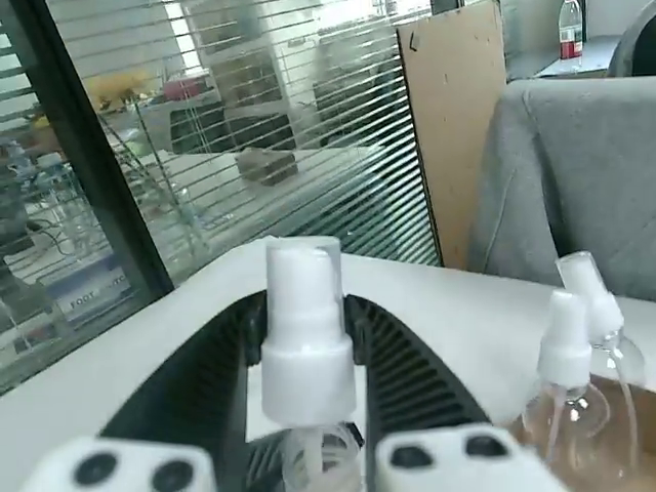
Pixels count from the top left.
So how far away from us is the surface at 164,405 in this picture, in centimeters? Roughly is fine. Its depth is about 9 centimeters.
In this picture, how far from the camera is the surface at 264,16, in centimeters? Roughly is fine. Around 94 centimeters.
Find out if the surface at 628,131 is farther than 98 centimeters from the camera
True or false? false
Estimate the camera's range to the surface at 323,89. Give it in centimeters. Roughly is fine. Looks like 106 centimeters.
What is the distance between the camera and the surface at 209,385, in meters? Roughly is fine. That's 0.09 meters.
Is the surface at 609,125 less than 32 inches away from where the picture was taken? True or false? true
